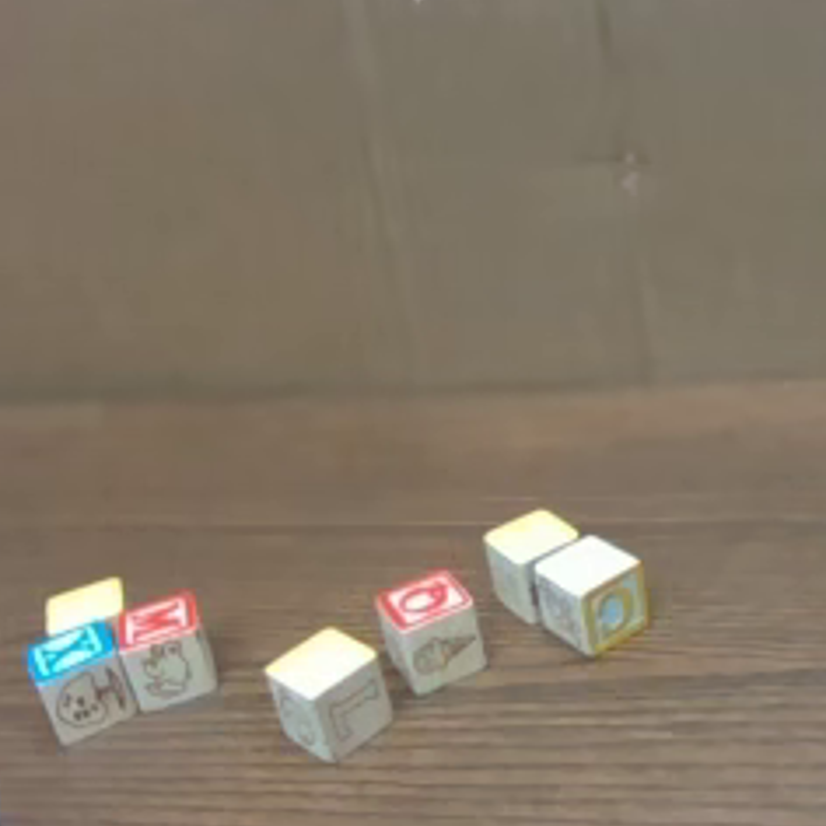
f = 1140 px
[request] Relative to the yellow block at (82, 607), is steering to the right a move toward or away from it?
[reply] Away from.
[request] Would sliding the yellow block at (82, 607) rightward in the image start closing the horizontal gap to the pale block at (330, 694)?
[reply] Yes.
